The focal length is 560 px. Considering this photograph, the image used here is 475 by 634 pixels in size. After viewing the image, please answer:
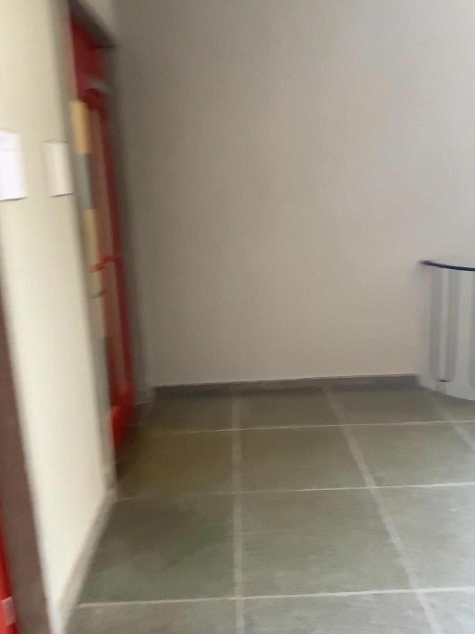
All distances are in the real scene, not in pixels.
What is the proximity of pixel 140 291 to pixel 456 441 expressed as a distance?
230 centimetres

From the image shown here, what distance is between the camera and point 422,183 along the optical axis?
388cm

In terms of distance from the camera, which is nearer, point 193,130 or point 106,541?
point 106,541

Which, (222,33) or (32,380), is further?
(222,33)

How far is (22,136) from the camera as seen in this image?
194 cm

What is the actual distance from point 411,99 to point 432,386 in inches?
80.3

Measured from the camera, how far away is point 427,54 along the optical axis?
12.1ft

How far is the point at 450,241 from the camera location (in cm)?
398

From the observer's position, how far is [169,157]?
3.82 meters

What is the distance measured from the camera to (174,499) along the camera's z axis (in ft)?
9.14

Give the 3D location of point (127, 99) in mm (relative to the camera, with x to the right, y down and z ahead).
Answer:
(-731, -1446, 3707)

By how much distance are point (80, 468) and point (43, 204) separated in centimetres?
112

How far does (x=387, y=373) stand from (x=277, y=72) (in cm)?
228

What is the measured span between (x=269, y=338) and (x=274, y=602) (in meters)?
2.24

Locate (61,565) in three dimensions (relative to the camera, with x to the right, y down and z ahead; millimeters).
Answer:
(-660, 933, 2128)

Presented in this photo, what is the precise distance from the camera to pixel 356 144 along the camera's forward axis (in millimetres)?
3820

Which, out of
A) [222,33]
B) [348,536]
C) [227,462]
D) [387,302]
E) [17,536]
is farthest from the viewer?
[387,302]

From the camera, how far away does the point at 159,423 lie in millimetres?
3704

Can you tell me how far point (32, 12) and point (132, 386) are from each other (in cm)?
241

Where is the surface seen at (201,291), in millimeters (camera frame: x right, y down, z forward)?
(-262, -184, 4044)

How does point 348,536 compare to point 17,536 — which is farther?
point 348,536

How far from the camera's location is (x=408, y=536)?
2.42m

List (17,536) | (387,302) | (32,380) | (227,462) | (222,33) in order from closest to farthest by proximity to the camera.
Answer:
(17,536)
(32,380)
(227,462)
(222,33)
(387,302)
